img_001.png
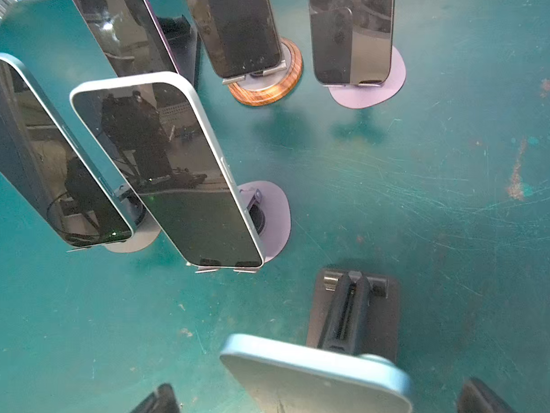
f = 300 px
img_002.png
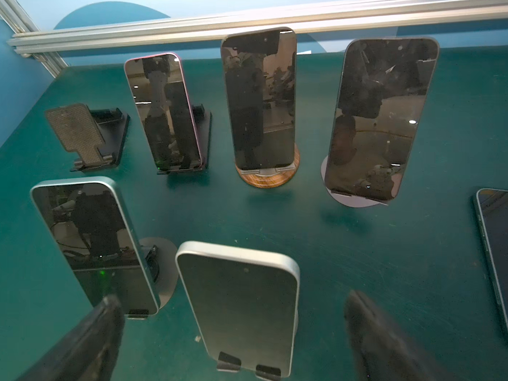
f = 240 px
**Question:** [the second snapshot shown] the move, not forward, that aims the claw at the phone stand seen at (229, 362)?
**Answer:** right: 0.2 centimetres and down: 15.5 centimetres

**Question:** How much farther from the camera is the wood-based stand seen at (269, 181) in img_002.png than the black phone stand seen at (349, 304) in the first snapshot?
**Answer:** 12.0 centimetres

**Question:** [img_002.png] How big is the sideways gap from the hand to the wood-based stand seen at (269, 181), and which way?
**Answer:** right: 5.7 centimetres

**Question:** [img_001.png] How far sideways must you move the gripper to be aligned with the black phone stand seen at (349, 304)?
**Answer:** right: 2.8 centimetres

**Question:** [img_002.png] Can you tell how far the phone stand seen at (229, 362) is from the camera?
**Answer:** around 21.6 centimetres

